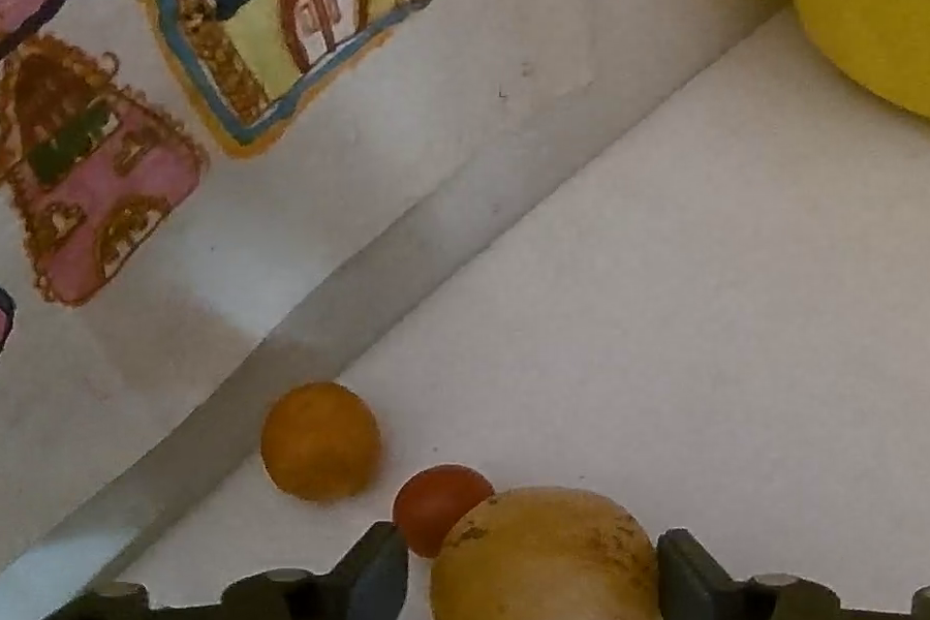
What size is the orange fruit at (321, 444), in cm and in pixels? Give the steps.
Real size ≈ 3.2 cm
Edge pixels: (306, 385), (335, 500)
Size in pixels = sqrt((335 - 306)^2 + (500 - 385)^2) = 119 px
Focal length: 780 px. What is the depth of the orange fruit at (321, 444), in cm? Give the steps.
Depth = focal length * real size / size in pixels = 780 * 3.2 / 119 = 21.0 cm
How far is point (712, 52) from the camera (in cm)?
30.8
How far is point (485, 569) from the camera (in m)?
0.146
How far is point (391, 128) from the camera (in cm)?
21.2
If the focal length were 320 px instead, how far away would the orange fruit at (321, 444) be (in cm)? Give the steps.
Depth = focal length * real size / size in pixels = 320 * 3.2 / 119 = 8.6 cm
